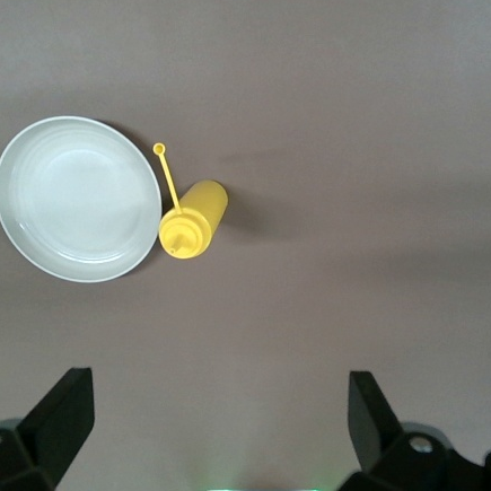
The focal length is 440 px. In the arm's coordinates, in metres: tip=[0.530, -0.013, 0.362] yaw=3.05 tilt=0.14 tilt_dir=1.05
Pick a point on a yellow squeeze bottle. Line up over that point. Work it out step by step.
Yellow squeeze bottle: pixel (189, 225)
Going straight down, the gripper lands at: (259, 197)
Error right in the picture ≈ -0.056 m
Error up in the picture ≈ 0.004 m
Picture right, in the arm's axes = (cos(yaw), sin(yaw)) = (cos(3.05), sin(3.05)) = (-0.996, 0.091)
Picture up, in the arm's axes = (-sin(yaw), cos(yaw)) = (-0.091, -0.996)
Move = error right × picture right + error up × picture up = -0.056 × (-0.996, 0.091) + 0.004 × (-0.091, -0.996) = (0.055, -0.009) m
Goal = tip + move = (0.530, -0.013) + (0.055, -0.009) = (0.585, -0.022) m
Length of the move = √(0.055² + (-0.009)²) = 0.056 m
Lined up already (within 0.02 m)? 0.056 ≥ 0.02, so no
